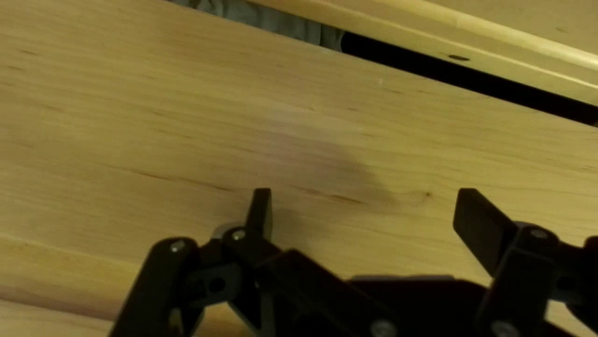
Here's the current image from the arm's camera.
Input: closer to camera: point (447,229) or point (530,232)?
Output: point (530,232)
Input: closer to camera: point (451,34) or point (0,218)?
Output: point (0,218)
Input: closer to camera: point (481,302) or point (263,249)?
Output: point (481,302)
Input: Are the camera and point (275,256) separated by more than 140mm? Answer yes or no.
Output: no
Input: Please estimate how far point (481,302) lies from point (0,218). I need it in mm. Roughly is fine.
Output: around 217mm
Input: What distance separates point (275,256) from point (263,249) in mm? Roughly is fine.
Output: around 12mm
